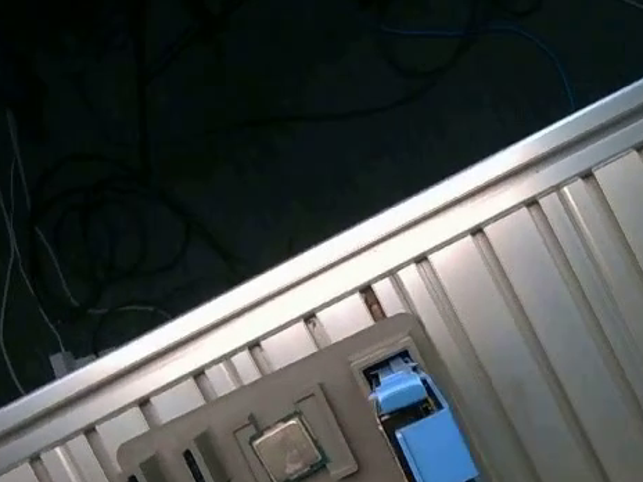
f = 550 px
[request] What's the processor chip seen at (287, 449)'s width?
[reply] 0.034 meters.
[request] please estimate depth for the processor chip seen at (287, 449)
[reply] 0.329 meters.
